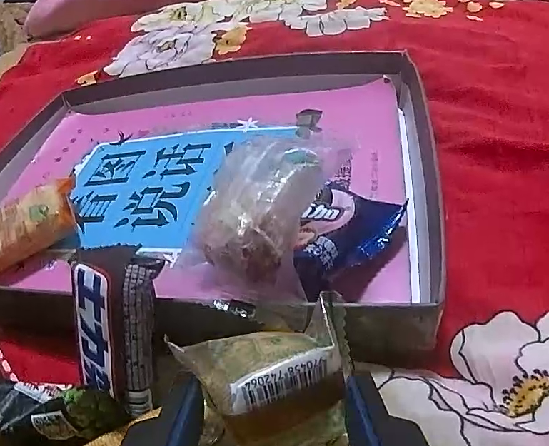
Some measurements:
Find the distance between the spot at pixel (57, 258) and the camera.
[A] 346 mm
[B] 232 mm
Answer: B
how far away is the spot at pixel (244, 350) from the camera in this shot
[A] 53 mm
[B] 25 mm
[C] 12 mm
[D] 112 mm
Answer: D
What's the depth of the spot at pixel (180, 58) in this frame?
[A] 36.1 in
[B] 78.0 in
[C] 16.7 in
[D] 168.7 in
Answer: C
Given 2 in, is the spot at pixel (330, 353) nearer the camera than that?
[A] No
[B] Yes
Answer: A
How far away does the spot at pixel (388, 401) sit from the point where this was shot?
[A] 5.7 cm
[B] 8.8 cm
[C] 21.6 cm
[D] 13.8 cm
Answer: D
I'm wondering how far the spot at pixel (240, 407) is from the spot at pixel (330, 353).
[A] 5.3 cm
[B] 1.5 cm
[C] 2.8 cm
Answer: C
